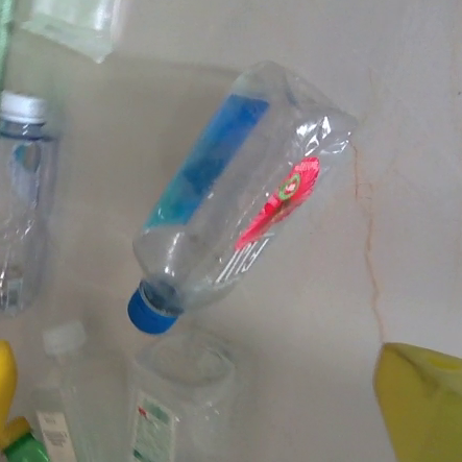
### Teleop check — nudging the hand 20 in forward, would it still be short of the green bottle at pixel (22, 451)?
Nope

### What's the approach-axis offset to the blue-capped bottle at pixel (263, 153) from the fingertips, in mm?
About 91 mm

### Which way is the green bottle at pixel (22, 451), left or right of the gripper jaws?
Left

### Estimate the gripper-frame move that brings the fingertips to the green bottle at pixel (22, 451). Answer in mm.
151 mm left / 273 mm down / 155 mm forward

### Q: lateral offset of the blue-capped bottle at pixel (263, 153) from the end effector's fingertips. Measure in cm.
2.7 cm right

